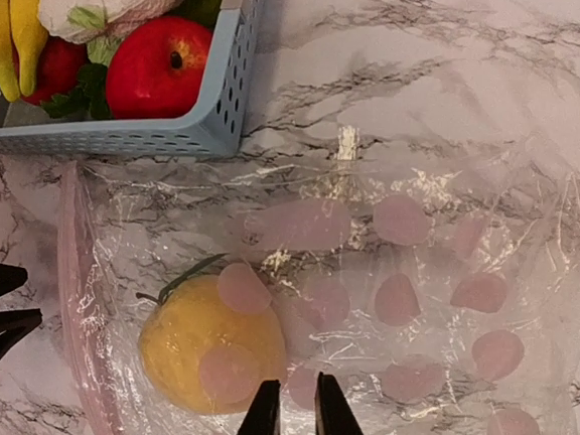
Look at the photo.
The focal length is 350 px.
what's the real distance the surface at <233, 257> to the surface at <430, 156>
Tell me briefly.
~14.2 cm

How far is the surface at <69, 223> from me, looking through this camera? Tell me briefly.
I'd estimate 23.9 cm.

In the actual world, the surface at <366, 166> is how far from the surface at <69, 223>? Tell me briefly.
Looks like 22.8 cm.

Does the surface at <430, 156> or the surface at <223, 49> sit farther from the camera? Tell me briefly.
The surface at <430, 156>, by depth.

